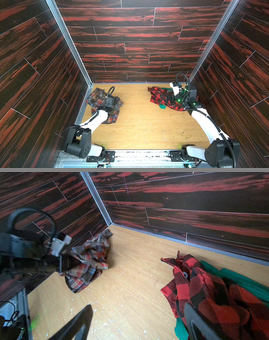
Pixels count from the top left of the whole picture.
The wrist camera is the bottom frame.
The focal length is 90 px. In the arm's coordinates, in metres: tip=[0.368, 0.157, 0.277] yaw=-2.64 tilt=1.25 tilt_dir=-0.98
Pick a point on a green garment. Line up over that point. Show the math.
Green garment: at (240, 279)
Going straight down, the gripper lands at: (157, 337)
Gap right in the picture ≈ 0.285 m
Gap up in the picture ≈ 0.123 m
Picture right, in the arm's axes = (cos(yaw), sin(yaw)) = (cos(-2.64), sin(-2.64)) = (-0.877, -0.481)
Picture up, in the arm's axes = (-sin(yaw), cos(yaw)) = (0.481, -0.877)
Move = gap right × picture right + gap up × picture up = 0.285 × (-0.877, -0.481) + 0.123 × (0.481, -0.877) = (-0.191, -0.245) m
Target = tip + move = (0.368, 0.157) + (-0.191, -0.245) = (0.177, -0.088) m
Distance to move = √((-0.191)² + (-0.245)²) = 0.311 m
Lined up to begin with (within 0.02 m)? 0.311 ≥ 0.02, so no
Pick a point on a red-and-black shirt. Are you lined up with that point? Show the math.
Red-and-black shirt: at (203, 288)
Going straight down, the gripper lands at: (157, 337)
Gap right in the picture ≈ 0.119 m
Gap up in the picture ≈ 0.059 m
Picture right, in the arm's axes = (cos(yaw), sin(yaw)) = (cos(-2.64), sin(-2.64)) = (-0.877, -0.481)
Picture up, in the arm's axes = (-sin(yaw), cos(yaw)) = (0.481, -0.877)
Move = gap right × picture right + gap up × picture up = 0.119 × (-0.877, -0.481) + 0.059 × (0.481, -0.877) = (-0.076, -0.109) m
Target = tip + move = (0.368, 0.157) + (-0.076, -0.109) = (0.292, 0.048) m
Distance to move = √((-0.076)² + (-0.109)²) = 0.133 m
Lined up (within 0.02 m)? 0.133 ≥ 0.02, so no
